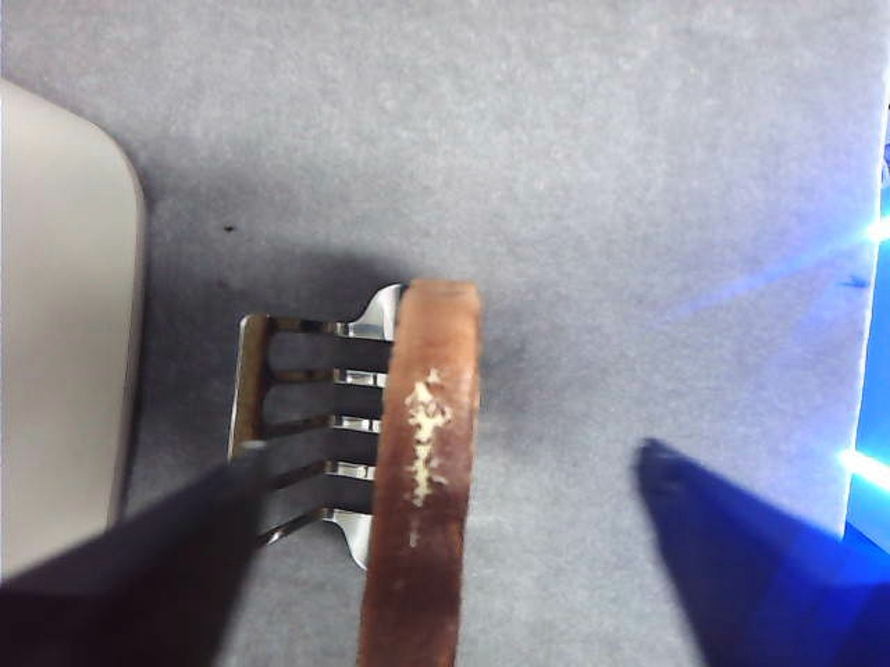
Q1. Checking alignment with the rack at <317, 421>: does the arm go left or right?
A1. Left!

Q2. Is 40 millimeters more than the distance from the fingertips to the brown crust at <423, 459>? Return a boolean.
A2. True

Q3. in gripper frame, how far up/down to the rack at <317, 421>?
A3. Go 55 millimeters down.

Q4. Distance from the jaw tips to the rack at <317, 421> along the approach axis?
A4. 120 millimeters more.

